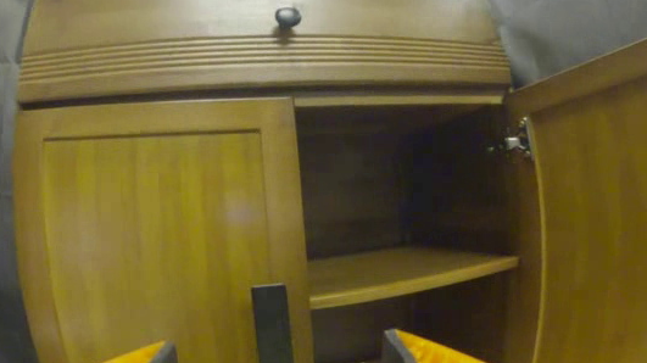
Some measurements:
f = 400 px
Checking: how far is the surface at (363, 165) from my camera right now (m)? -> approx. 0.792 meters
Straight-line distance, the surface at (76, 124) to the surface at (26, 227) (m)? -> approx. 0.129 meters
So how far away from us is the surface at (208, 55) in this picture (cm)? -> approx. 37.7 centimeters
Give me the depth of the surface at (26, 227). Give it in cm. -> approx. 29.7 centimeters
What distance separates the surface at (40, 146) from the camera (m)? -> approx. 0.310 meters
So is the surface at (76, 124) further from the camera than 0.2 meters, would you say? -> yep
